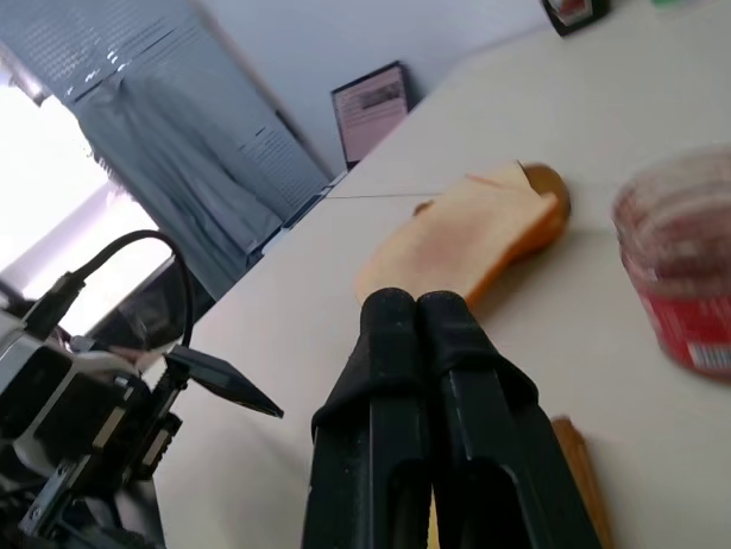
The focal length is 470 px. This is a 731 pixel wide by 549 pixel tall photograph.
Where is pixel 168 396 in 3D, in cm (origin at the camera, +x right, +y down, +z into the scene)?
(-11.1, 6.9, 26.3)

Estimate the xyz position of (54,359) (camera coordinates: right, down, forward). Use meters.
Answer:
(-0.147, 0.040, 0.218)

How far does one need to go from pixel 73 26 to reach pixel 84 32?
2.9cm

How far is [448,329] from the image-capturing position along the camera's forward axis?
7.9cm

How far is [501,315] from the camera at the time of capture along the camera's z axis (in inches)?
12.23

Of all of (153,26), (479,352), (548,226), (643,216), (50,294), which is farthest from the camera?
(153,26)

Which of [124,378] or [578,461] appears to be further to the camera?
[124,378]

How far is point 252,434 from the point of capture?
383 mm

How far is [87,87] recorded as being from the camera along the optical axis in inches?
50.73

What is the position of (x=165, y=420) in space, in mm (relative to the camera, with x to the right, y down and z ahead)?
(-116, 85, 270)

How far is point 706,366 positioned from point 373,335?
187 mm

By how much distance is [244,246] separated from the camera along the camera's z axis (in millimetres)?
1516

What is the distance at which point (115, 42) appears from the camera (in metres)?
1.326

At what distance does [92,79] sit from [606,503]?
5.067 feet

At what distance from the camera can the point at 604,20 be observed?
1.892 feet

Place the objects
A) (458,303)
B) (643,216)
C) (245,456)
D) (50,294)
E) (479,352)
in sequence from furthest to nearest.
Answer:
1. (245,456)
2. (50,294)
3. (643,216)
4. (458,303)
5. (479,352)

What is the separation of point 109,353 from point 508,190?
0.277m

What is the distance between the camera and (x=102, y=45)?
4.288 ft

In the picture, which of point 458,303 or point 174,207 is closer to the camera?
point 458,303

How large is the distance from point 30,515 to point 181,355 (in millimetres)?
95

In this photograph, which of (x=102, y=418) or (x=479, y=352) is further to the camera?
(x=102, y=418)

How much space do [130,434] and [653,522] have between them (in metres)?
0.253

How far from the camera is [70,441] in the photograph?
0.762ft
